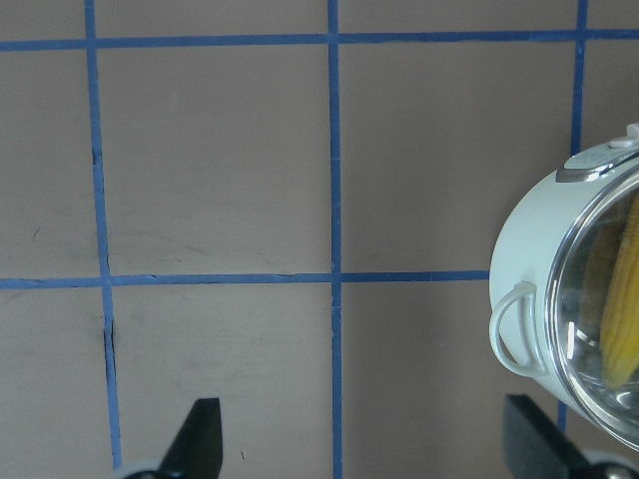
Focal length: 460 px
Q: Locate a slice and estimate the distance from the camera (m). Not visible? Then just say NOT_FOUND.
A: NOT_FOUND
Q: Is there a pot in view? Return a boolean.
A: true
